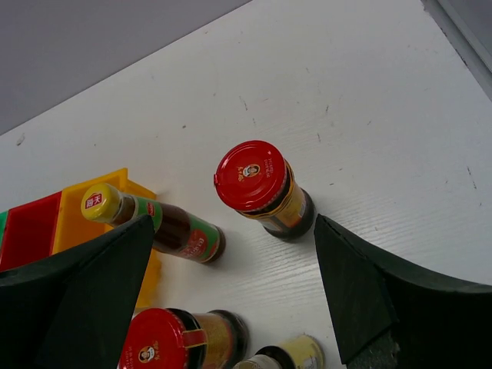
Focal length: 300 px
Quick check: fingertips to the jar seen at column 255, row 184, along the approach axis, how far?

3.2 inches.

Find: distance between gripper tips and the orange bin seen at column 75, row 230.

14.9 inches.

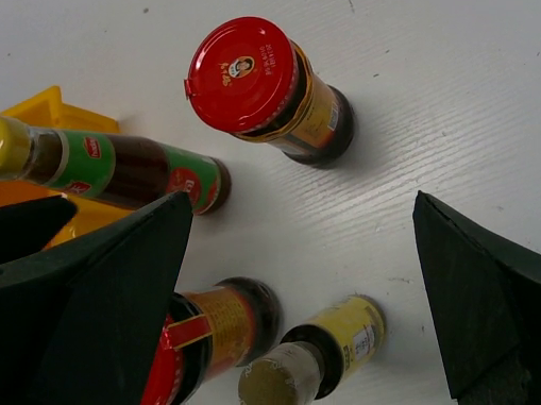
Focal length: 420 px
Quick check: fingertips to the jar seen at column 251, row 85, along the approach axis, how far?

3.4 inches.

Find: distance between gripper tips and the orange bin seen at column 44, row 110.

12.9 inches.

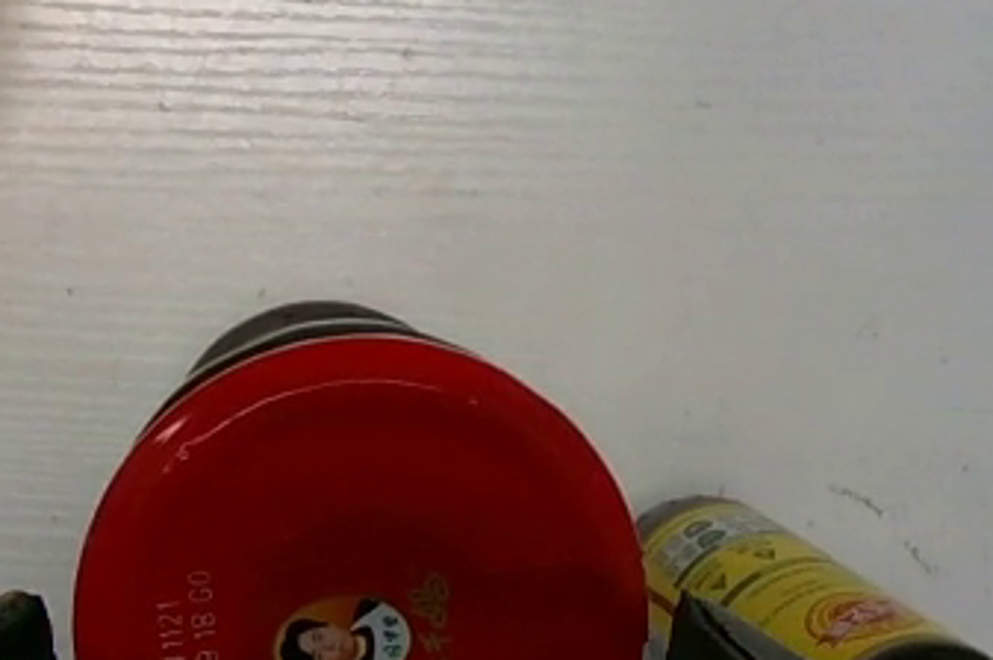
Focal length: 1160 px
Find: distance between gripper tips and the red lid.

0.8 inches.

